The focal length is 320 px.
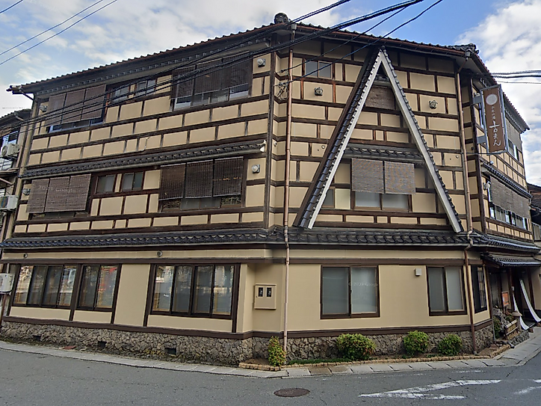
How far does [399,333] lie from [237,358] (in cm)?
475

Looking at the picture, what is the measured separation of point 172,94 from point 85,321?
835cm

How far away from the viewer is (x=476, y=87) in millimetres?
12531

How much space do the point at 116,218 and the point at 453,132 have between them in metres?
12.4

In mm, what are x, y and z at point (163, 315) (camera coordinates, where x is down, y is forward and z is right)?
(3450, 9997, -3272)

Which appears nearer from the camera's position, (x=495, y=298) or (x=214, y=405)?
(x=214, y=405)

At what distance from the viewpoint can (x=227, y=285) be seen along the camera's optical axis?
9.46 meters

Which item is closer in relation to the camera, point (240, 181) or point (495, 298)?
point (240, 181)

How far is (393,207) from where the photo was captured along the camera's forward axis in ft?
34.3

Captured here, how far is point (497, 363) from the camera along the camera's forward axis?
29.0 feet

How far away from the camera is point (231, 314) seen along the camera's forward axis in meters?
9.14

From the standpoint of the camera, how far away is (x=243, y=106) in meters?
10.6

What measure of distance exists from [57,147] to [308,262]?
11.4 metres

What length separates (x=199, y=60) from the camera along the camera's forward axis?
1136 cm

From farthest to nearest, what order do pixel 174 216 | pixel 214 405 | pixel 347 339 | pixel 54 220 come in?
1. pixel 54 220
2. pixel 174 216
3. pixel 347 339
4. pixel 214 405

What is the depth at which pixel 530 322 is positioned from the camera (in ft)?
50.4

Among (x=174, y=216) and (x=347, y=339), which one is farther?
(x=174, y=216)

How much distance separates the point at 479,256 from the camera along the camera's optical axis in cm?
1069

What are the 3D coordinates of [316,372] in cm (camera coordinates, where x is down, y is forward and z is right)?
(426, 812, 116)

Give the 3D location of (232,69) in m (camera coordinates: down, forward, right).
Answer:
(-4.50, 11.02, -1.30)

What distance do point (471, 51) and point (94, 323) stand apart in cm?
1569

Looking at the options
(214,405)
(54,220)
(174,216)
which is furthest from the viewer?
(54,220)

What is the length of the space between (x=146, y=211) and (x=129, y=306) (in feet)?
10.4
